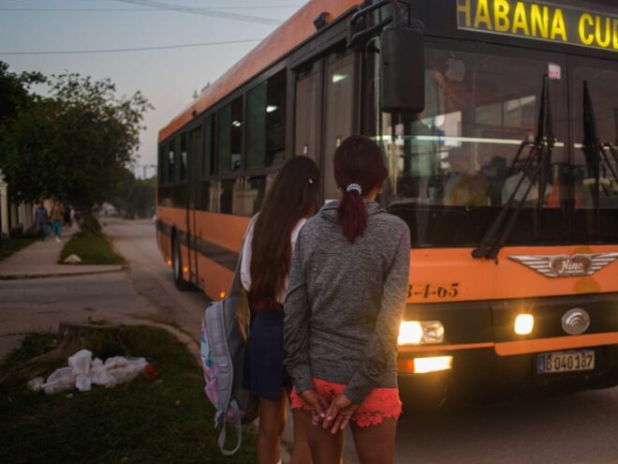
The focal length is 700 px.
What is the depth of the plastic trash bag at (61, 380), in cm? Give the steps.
Opposite edges: (43, 386), (75, 386)
Physical size: about 26.1 cm
Size in pixels = 75 - 43 = 32 px
Distance = focal length * physical size / size in pixels = 700 * 26.1 / 32 = 570.9 cm
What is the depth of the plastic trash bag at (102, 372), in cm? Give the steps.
Opposite edges: (93, 359), (113, 386)
Physical size: about 28.2 cm
Size in pixels = sqrt((113 - 93)^2 + (386 - 359)^2) = 34 px
Distance = focal length * physical size / size in pixels = 700 * 28.2 / 34 = 580.6 cm
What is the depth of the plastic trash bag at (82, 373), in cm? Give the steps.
Opposite edges: (82, 349), (81, 391)
Physical size: about 35.0 cm
Size in pixels = sqrt((82 - 81)^2 + (391 - 349)^2) = 42 px
Distance = focal length * physical size / size in pixels = 700 * 35.0 / 42 = 583.3 cm
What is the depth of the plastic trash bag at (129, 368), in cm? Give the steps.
Opposite edges: (107, 373), (148, 362)
Physical size: about 36.4 cm
Size in pixels = sqrt((148 - 107)^2 + (373 - 362)^2) = 42 px
Distance = focal length * physical size / size in pixels = 700 * 36.4 / 42 = 606.7 cm
